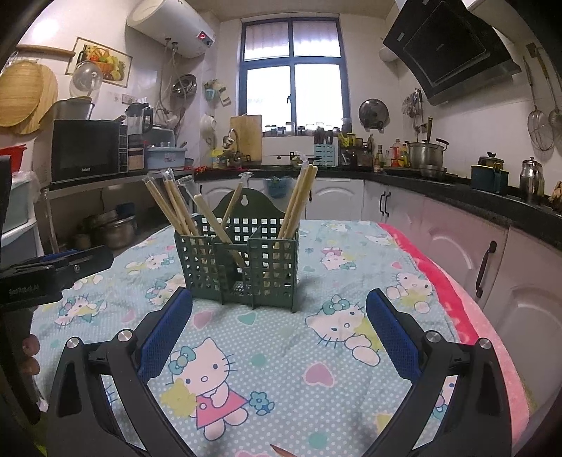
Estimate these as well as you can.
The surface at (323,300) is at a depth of 30.8 centimeters.
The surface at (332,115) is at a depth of 185.9 centimeters.
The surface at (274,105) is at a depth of 192.7 centimeters.
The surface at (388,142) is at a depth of 170.7 centimeters.
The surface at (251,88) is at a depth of 191.2 centimeters.
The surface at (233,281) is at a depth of 30.7 centimeters.
